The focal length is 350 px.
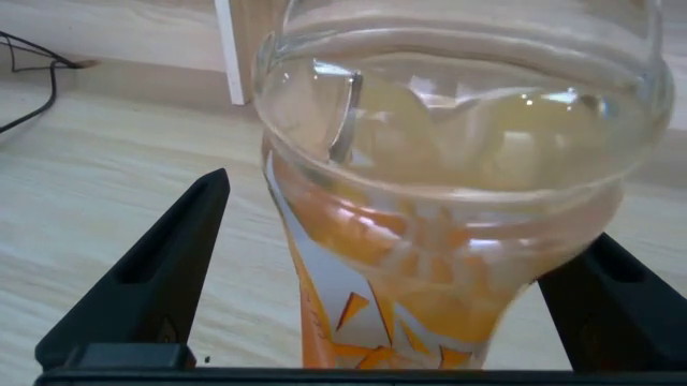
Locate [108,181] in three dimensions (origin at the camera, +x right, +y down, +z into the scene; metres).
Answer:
(-0.206, -0.008, 0.308)

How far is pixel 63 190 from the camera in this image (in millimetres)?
298

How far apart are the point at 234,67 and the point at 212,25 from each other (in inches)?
4.54

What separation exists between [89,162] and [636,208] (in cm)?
47.0

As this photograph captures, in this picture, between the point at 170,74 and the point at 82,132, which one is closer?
the point at 82,132

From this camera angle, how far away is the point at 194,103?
44.8 cm

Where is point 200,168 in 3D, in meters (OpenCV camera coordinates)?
(-0.132, -0.020, 0.323)

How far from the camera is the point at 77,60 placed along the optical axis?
1.959 feet

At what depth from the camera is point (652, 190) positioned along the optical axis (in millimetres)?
292

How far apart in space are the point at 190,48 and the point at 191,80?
0.053m

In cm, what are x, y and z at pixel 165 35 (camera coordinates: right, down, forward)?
(-26.5, -22.8, 52.0)

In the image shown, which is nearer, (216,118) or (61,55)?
(216,118)

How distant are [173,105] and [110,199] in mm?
200

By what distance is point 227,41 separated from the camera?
40.4cm

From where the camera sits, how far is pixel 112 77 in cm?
53.5

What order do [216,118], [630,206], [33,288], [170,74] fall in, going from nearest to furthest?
[33,288] → [630,206] → [216,118] → [170,74]

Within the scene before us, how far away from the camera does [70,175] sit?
31.7cm

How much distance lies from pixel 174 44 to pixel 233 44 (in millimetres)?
179

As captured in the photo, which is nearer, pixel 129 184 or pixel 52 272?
pixel 52 272

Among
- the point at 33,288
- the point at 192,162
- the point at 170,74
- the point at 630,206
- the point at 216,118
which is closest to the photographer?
the point at 33,288

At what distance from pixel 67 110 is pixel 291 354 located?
1.476 feet

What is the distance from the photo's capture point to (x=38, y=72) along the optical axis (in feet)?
1.798

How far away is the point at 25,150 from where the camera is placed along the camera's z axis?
35.7cm
